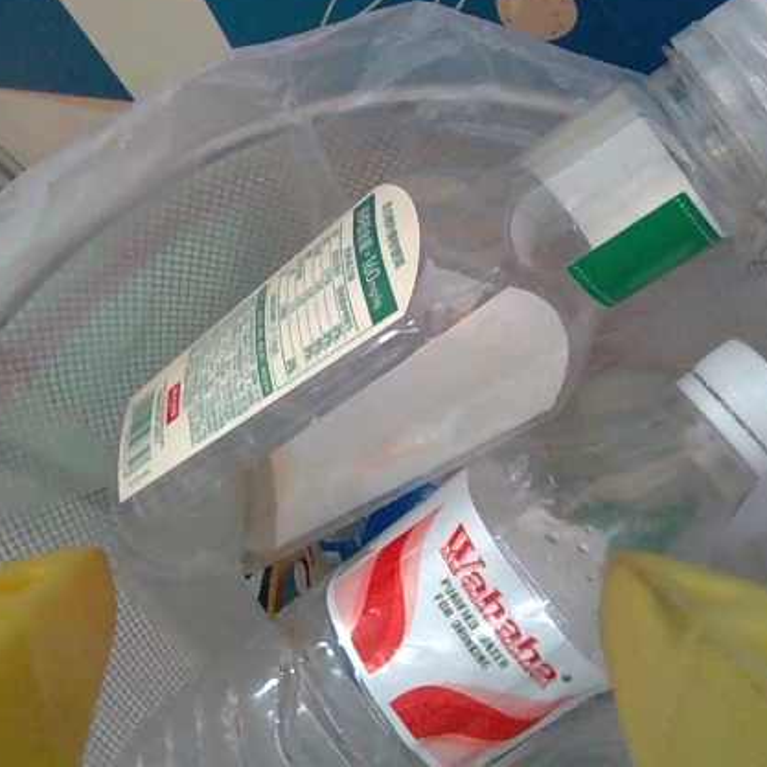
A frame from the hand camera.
Question: Suppose someone rolled the white cap located at x=760, y=63 directly at the bottle located at x=429, y=330. Would it head toward the left or right of the photo?
Answer: left

Question: Using the usual image convention with the origin at the top-left corner, which has a smaller row index: the bottle located at x=429, y=330 or the white cap located at x=760, y=63?
Answer: the white cap

Question: A person facing the same way as the camera: which side of the white cap located at x=760, y=63 is the bottle located at x=429, y=330 on for them, left or right?
Answer: left

